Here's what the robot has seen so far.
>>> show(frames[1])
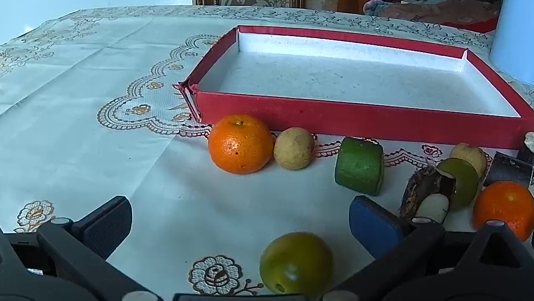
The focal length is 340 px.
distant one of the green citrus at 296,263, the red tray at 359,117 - the red tray
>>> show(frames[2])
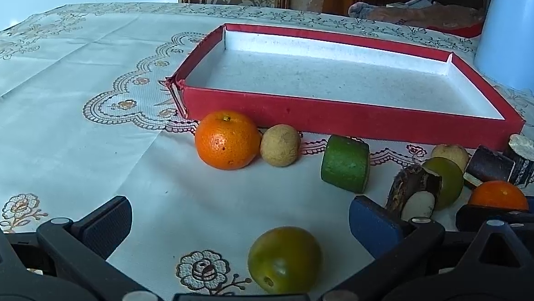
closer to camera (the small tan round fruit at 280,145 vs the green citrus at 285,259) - the green citrus
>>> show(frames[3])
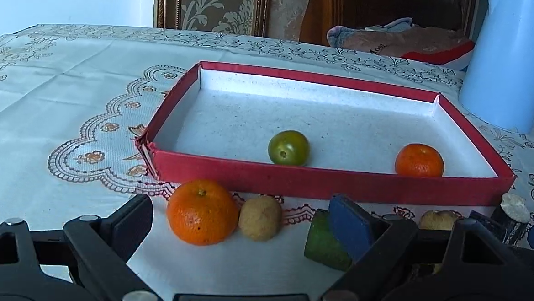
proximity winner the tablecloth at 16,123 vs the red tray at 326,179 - the red tray
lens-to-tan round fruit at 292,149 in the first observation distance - 222 mm
